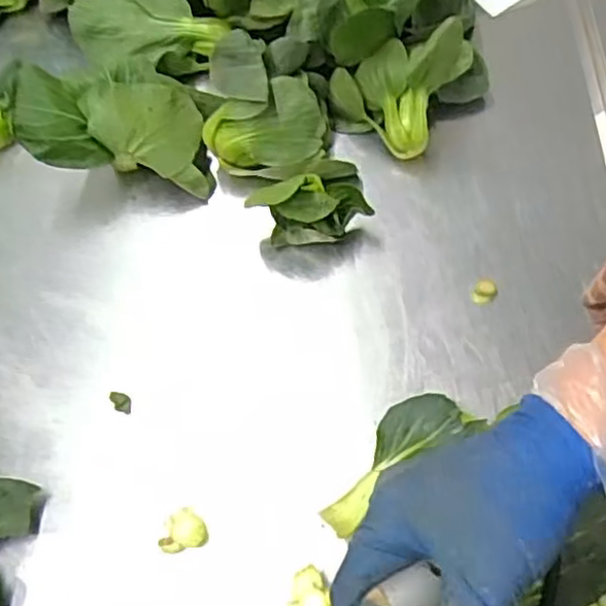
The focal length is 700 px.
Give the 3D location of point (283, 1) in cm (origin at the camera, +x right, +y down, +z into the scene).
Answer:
(-1.5, -23.7, 54.3)

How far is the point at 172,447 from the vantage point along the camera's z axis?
0.455 m

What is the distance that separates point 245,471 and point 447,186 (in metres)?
0.259

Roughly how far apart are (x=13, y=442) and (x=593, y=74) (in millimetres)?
519

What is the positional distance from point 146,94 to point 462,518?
0.389 m

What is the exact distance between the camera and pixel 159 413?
46.4 cm

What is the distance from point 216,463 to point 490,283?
22.0cm

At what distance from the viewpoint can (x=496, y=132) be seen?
56.2cm

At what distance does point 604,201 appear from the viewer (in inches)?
20.07

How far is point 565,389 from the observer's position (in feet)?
0.953

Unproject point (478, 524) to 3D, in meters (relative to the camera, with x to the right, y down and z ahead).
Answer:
(0.066, 0.083, 0.264)

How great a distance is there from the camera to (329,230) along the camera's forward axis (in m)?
0.490

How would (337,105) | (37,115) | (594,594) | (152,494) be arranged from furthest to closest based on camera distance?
(337,105) → (37,115) → (152,494) → (594,594)

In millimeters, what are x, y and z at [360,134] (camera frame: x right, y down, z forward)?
(46, -135, 553)

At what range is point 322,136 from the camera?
1.695ft

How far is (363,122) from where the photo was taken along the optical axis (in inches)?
21.57

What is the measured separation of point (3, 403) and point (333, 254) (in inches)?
9.69

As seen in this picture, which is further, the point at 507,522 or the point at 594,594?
the point at 594,594

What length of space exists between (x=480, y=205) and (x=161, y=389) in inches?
10.50

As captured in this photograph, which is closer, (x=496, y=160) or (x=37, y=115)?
(x=37, y=115)

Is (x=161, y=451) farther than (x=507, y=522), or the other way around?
(x=161, y=451)

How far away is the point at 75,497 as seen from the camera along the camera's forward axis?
443 mm

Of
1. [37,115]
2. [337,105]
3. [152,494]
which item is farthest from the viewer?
[337,105]
